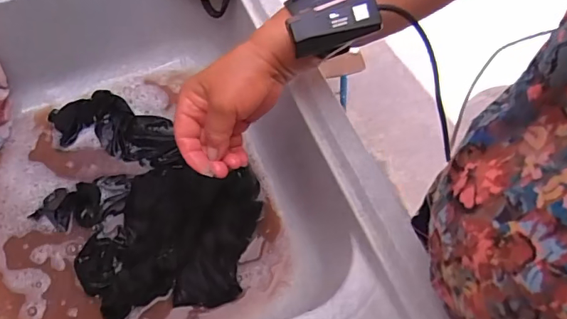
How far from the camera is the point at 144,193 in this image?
0.57 meters

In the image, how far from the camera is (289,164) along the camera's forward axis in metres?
0.63

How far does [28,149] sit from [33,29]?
173mm

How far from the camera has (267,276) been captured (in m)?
0.57

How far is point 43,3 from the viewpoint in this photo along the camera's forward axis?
0.53 metres

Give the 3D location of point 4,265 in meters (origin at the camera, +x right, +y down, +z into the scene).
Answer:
(-0.352, 0.135, 0.545)

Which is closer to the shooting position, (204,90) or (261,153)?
(204,90)

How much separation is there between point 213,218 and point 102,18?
306 millimetres

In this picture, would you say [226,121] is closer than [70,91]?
Yes

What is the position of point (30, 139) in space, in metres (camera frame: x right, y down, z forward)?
(-0.366, -0.028, 0.629)

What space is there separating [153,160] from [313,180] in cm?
21.9

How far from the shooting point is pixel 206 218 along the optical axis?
0.55 metres

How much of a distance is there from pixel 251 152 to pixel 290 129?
0.202 ft

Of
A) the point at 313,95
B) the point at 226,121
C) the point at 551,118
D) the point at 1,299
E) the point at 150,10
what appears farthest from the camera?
the point at 150,10

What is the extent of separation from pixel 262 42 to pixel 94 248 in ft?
1.13

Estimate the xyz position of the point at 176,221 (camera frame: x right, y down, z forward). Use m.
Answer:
(-0.130, 0.075, 0.551)

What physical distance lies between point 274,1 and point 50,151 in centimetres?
37.1

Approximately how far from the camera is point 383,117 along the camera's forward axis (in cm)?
143.9

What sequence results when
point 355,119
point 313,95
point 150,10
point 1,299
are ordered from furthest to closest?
1. point 355,119
2. point 150,10
3. point 1,299
4. point 313,95

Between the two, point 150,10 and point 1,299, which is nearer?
point 1,299

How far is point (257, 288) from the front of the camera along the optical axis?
1.837 ft

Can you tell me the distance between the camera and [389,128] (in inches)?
56.45

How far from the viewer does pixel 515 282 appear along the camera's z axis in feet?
0.79
